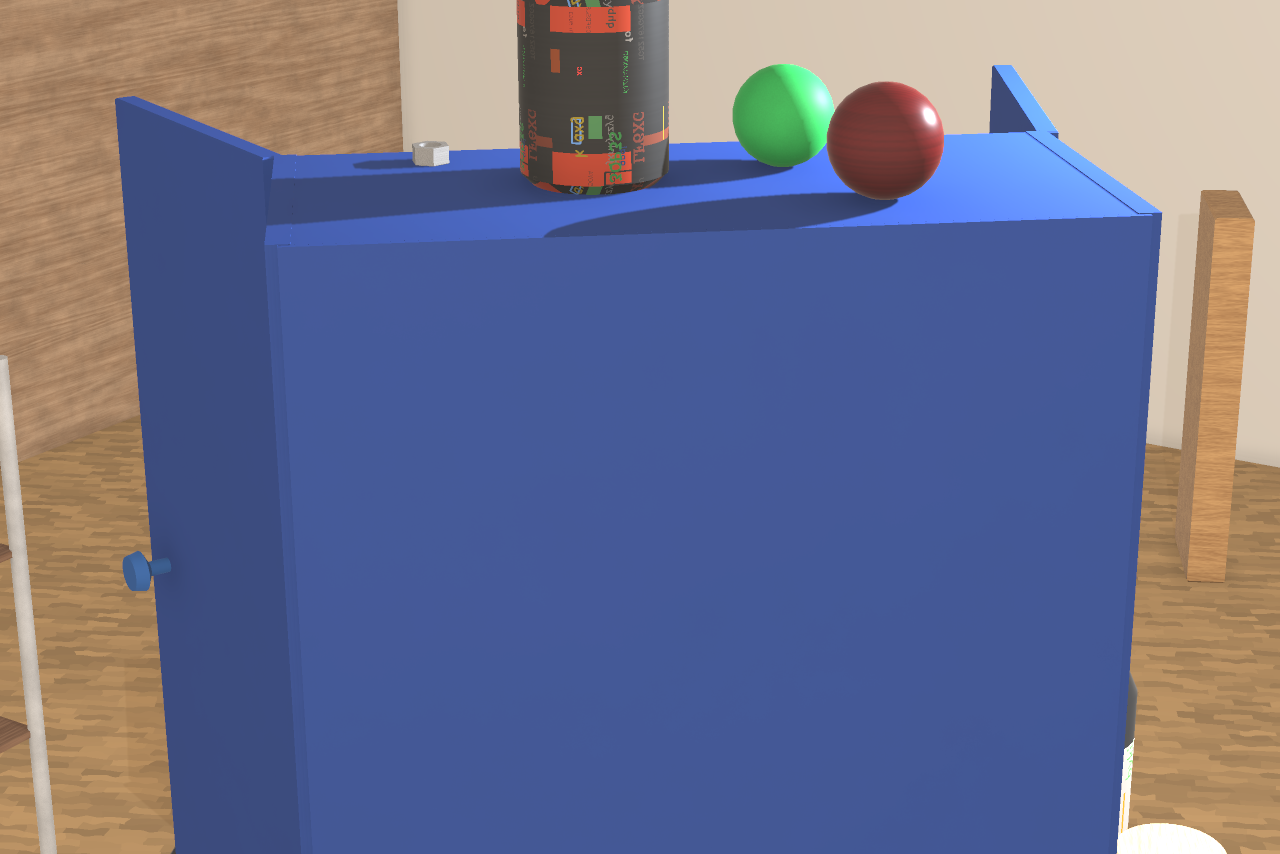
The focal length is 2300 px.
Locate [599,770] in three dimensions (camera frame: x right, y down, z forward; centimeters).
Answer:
(-2.2, 18.5, 124.1)

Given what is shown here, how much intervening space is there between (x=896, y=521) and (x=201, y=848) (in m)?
0.650

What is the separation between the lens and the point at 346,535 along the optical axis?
1178mm

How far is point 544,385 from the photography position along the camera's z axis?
1.165 meters

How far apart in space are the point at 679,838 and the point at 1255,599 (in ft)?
10.518

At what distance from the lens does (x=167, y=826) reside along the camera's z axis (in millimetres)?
3476

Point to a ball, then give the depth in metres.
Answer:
[885,140], 1.174 metres

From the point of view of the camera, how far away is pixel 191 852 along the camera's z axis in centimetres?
163.9

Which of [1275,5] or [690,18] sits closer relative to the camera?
[1275,5]

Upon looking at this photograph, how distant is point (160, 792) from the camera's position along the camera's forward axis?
357.8cm

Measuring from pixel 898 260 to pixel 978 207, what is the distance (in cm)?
6.0

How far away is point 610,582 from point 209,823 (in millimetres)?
521

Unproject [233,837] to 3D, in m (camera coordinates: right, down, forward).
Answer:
(-0.276, 0.279, 1.563)

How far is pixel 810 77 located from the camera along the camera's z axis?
1264 millimetres

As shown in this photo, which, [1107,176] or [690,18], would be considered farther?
[690,18]

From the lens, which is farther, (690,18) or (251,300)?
(690,18)

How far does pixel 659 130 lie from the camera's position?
1.229m

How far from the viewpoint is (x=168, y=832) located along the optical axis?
3.459 meters
